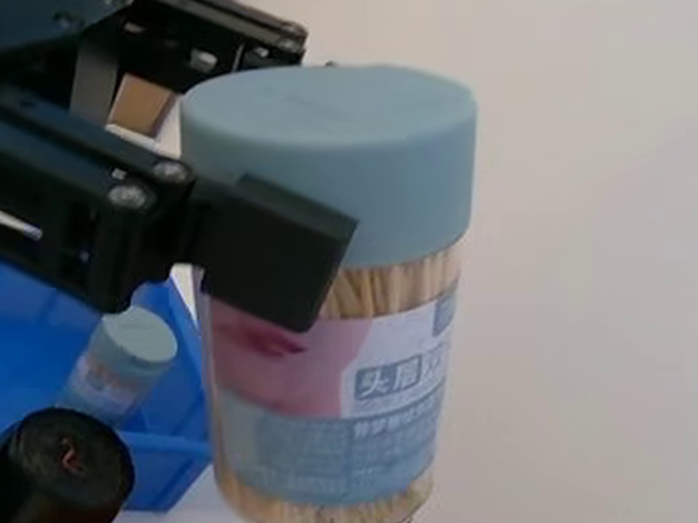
What's the straight distance from pixel (338,1) over to pixel (165,200)? -> In the real scene, pixel (338,1) and pixel (165,200) are separated by 61.8 cm, point to point.
Which object, pixel (19,224) or pixel (105,457), has more distance to the camera? -> Of the pair pixel (19,224) and pixel (105,457), the one farther out is pixel (105,457).
What's the distance to pixel (165,200) from the camera position? -> From where the picture was taken, pixel (165,200) is about 12.6 cm away.
Is pixel (338,1) more distant from the camera than 200 cm? Answer yes or no. -> no
